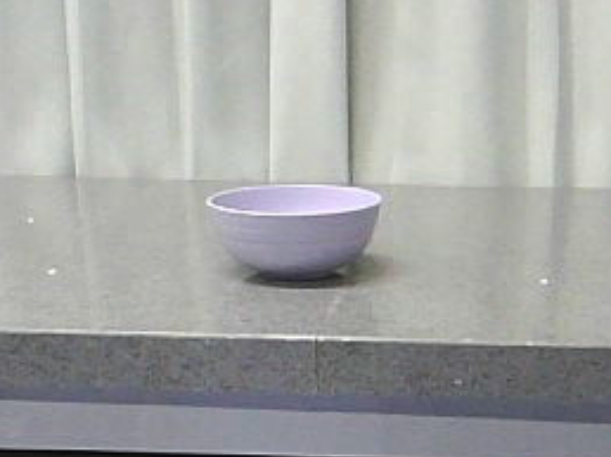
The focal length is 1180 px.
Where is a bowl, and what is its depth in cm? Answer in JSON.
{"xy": [283, 228], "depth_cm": 84.7}
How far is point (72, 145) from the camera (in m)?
1.388
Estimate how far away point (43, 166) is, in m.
1.397
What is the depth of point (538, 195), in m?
1.301
